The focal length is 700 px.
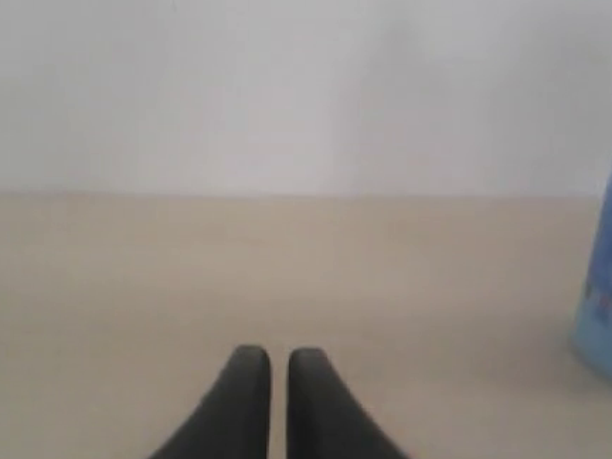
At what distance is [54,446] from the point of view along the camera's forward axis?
36.3 cm

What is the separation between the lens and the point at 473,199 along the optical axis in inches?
27.13

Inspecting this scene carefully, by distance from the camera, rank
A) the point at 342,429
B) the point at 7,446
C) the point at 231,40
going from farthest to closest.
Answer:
the point at 231,40 > the point at 7,446 > the point at 342,429

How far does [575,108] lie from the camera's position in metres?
0.653

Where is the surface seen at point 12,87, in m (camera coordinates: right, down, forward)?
(-0.260, -0.126, 0.617)

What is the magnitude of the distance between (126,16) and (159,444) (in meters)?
0.375

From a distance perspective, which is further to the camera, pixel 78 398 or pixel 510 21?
pixel 510 21

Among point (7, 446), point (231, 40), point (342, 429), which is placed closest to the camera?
point (342, 429)

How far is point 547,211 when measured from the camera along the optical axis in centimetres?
66.4

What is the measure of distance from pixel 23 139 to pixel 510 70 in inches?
17.64

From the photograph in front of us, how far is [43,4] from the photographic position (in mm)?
582

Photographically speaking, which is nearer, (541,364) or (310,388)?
(310,388)

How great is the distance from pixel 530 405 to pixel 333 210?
299 mm

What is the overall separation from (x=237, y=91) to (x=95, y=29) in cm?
13.0

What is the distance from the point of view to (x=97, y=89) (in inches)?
24.45

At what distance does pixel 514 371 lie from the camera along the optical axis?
0.431 metres

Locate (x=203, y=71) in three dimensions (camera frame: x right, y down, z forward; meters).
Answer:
(-0.091, -0.139, 0.616)

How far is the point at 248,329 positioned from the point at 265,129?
0.791 feet

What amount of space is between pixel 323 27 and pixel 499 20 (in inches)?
5.96

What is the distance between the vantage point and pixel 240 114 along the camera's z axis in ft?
2.099

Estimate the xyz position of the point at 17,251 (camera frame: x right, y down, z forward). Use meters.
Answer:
(-0.235, 0.018, 0.565)

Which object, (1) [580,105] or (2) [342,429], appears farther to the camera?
(1) [580,105]

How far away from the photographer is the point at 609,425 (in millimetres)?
387
